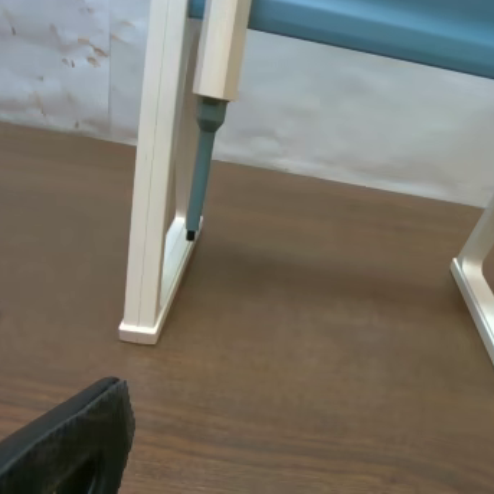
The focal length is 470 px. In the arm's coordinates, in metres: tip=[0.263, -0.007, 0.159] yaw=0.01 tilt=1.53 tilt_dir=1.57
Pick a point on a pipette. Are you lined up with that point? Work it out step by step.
Pipette: pixel (212, 64)
Going straight down, the gripper lands: below the picture
Error right in the picture ≈ -0.065 m
Error up in the picture ≈ 0.198 m
Picture right, in the arm's axes = (cos(yaw), sin(yaw)) = (cos(0.01), sin(0.01)) = (1.000, 0.010)
Picture up, in the arm's axes = (-sin(yaw), cos(yaw)) = (-0.010, 1.000)
Move = error right × picture right + error up × picture up = -0.065 × (1.000, 0.010) + 0.198 × (-0.010, 1.000) = (-0.067, 0.197) m
New position = tip + move = (0.263, -0.007) + (-0.067, 0.197) = (0.196, 0.190) m
Length of the move = √((-0.067)² + 0.197²) = 0.208 m
Lined up (within 0.02 m)? 0.208 ≥ 0.02, so no
